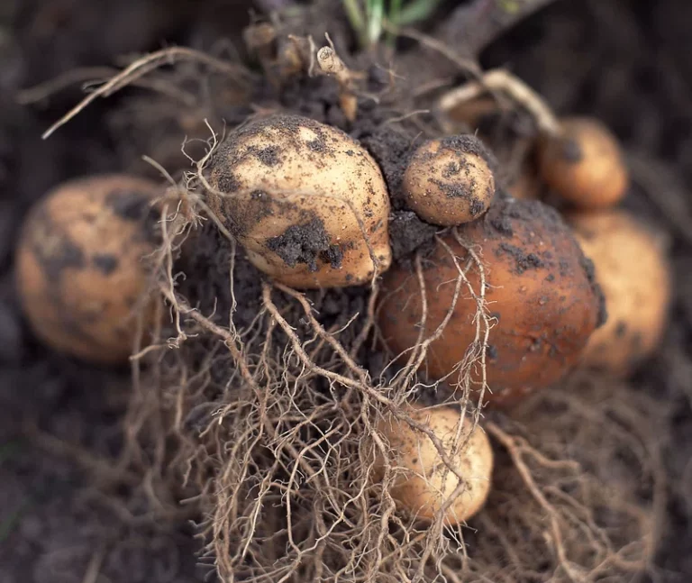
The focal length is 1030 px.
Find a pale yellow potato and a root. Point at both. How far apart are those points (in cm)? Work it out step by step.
Pale yellow potato: at (89, 265), depth ≈ 36.8 cm
Root: at (147, 68), depth ≈ 34.1 cm
Offset in the image plane ≈ 6.9 cm
Depth offset = 36.8 - 34.1 = 2.7 cm
Straight-line distance = √(offset in the image plane² + depth offset²) = √(6.9² + 2.7²) = 7.4 cm
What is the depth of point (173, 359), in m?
0.355
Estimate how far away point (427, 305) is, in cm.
32.3
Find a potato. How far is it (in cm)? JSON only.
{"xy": [515, 299], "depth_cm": 32.0}
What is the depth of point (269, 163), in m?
0.298
